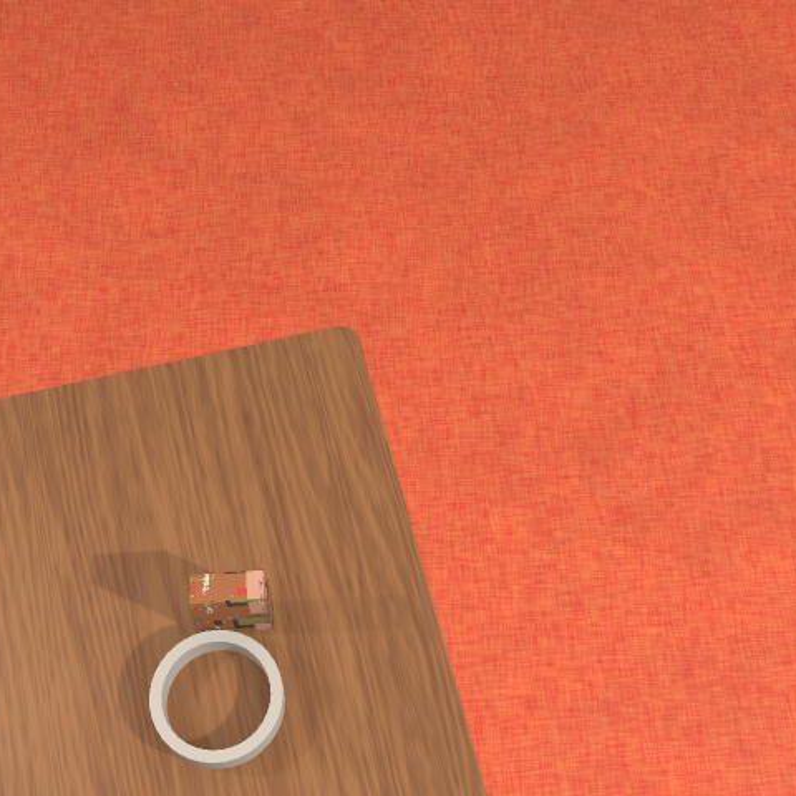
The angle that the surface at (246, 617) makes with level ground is 90 deg.
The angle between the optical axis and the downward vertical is 27 deg.
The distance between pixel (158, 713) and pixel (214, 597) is 0.094 metres.
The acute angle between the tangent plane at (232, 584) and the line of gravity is 90 deg.
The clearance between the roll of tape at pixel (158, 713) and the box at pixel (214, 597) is 0.004 metres.
